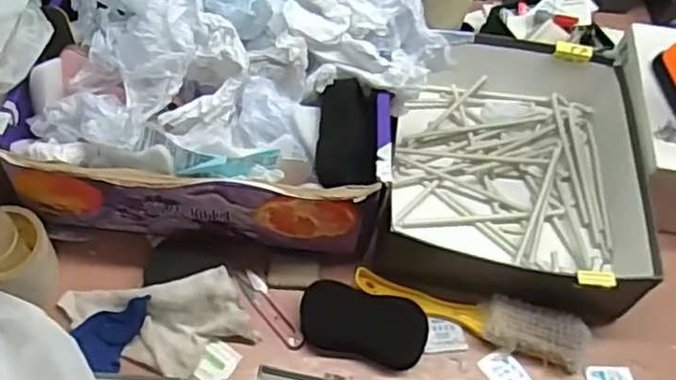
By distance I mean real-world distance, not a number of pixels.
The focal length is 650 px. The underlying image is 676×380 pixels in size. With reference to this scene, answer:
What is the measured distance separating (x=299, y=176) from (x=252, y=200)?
0.062 meters

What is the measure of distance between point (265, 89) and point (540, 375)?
1.311 feet

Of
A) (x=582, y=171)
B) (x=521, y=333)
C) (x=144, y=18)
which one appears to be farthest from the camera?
(x=582, y=171)

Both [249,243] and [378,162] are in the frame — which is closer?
[378,162]

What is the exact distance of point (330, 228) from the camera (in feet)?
2.306

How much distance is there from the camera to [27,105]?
66.2 cm

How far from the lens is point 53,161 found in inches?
24.19

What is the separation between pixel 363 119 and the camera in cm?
67.6

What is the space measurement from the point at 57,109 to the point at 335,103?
29.5 cm

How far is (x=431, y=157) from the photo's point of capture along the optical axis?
2.774 feet

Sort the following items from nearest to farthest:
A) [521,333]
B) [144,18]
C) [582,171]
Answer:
[144,18], [521,333], [582,171]

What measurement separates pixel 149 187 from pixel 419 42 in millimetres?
325

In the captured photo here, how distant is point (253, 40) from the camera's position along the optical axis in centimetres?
71.5

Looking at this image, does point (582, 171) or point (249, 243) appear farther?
point (582, 171)

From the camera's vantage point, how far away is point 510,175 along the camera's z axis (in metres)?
0.845

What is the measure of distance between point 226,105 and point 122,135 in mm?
119

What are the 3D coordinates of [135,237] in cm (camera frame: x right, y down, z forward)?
(-23.4, 5.6, 73.4)

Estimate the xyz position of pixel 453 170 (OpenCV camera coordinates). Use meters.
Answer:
(0.134, -0.025, 0.818)

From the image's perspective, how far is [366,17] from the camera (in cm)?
70.2

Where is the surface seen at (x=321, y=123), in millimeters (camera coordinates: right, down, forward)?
(-19, -69, 679)

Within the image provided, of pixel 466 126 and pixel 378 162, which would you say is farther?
pixel 466 126

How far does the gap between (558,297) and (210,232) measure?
14.22 inches

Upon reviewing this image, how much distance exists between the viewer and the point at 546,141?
86.2cm
